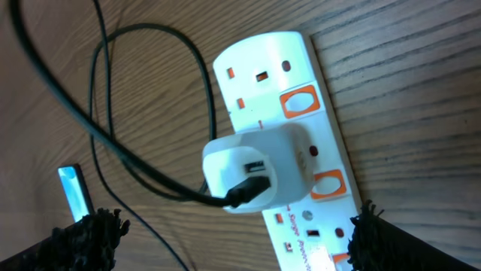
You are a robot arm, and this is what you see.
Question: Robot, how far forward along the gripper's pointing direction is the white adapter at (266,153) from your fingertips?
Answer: About 4 cm

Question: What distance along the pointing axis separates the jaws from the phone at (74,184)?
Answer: About 26 cm

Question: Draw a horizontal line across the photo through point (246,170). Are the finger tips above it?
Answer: No

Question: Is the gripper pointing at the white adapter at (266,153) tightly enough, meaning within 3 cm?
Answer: Yes

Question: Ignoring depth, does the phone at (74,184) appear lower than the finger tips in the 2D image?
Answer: No

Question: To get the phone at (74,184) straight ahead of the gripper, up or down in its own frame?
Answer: Down

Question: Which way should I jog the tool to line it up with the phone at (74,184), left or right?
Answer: Left

